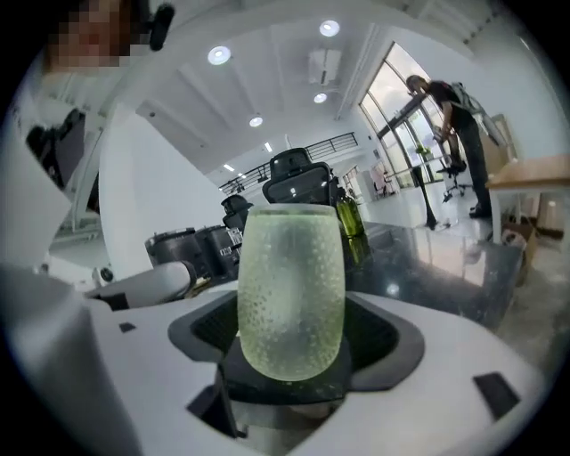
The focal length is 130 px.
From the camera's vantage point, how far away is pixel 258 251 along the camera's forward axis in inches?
3.57

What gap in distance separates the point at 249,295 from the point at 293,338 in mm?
44

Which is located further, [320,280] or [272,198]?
[272,198]

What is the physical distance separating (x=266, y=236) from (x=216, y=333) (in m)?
0.076

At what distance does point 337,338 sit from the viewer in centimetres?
8.4

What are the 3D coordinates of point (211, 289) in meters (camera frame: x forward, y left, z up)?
(0.441, 0.285, -0.236)

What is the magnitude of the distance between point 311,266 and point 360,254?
0.237 m

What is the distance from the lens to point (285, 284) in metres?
0.084

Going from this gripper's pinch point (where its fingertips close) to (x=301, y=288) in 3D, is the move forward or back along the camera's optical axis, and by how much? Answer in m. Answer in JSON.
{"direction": "back", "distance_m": 0.023}

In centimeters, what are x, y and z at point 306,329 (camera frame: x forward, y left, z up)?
(7.9, -1.3, -7.0)

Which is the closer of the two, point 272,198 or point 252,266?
point 252,266

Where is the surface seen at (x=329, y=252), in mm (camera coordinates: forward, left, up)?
(93, -30, -19)

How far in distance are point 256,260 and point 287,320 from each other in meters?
0.046

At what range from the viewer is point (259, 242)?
0.301 feet

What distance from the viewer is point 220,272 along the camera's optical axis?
5.220ft

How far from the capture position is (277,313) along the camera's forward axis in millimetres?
81

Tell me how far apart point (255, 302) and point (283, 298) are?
21mm

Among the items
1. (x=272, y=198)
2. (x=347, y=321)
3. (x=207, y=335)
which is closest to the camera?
(x=207, y=335)

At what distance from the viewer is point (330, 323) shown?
83 mm

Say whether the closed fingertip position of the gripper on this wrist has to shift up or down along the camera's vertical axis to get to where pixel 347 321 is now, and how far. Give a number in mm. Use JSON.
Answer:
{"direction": "down", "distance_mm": 23}

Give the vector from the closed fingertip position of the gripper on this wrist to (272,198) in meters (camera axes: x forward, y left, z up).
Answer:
(0.835, 0.094, 0.254)

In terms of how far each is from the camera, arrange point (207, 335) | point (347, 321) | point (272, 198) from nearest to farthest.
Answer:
point (207, 335)
point (347, 321)
point (272, 198)

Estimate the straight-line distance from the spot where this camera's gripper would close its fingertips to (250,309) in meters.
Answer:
0.029

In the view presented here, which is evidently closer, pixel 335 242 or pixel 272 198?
pixel 335 242

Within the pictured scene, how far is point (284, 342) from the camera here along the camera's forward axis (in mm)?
77

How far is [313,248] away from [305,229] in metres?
0.014

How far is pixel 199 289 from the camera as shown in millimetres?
460
